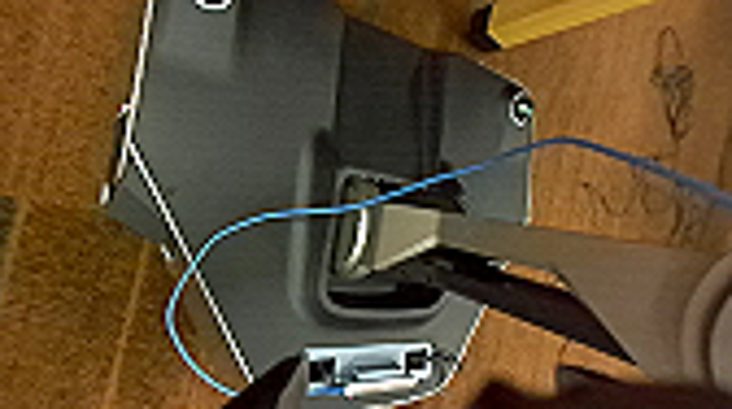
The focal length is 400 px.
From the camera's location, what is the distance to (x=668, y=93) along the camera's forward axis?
1617 millimetres

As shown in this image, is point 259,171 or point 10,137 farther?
point 10,137

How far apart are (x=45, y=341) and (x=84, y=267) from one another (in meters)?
0.13

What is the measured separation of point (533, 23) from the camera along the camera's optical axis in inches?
34.09

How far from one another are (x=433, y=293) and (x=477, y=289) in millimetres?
254

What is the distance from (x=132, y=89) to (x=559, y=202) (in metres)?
1.26

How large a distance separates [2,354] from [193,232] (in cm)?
45.4

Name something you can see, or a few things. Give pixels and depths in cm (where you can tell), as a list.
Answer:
- grey jointed bar (568,263): 26.7 cm
- thin blue cable (267,219)

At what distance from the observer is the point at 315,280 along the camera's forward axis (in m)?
0.48

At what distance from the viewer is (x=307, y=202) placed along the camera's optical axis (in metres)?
0.48

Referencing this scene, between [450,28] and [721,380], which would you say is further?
[450,28]

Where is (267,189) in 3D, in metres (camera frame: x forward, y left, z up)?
(0.465, 0.115, 0.018)

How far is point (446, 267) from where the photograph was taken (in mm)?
390

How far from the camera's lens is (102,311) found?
0.66 metres

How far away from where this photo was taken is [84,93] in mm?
624

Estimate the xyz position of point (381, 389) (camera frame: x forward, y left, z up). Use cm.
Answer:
(53.8, -2.1, -25.2)

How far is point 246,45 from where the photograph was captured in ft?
1.52

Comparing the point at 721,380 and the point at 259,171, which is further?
the point at 259,171
